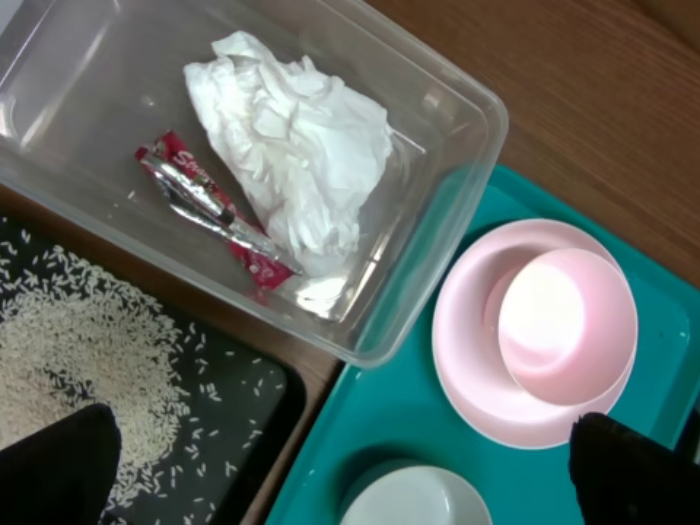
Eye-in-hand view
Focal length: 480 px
Is distance camera to the surface at (595,242) smaller than 7 inches? Yes or no?
=> no
How far is the surface at (595,242) away from the surface at (374,174)? (Unit: inches) Spell it out.
=> eight inches
Along the viewing direction, how far away is the surface at (435,436)? (Unit: inches) Spell it out.
=> fifteen inches
What's the camera's distance to the surface at (362,333)? (Unit: inches) Spell it out.
=> fourteen inches
What's the distance to the surface at (374,174) from the camera position? (Unit: inches) Spell it out.
=> fourteen inches
From this vantage point, how far off is the surface at (419,339)? (Unit: inches) Spell it out.
=> fifteen inches
What distance separates the surface at (209,317) from the surface at (435,436)? (Unit: inches) Spell it out.
=> eight inches
Find the distance between the surface at (172,225) and the camera. (Unit: inches) Spell it out.
=> thirteen inches
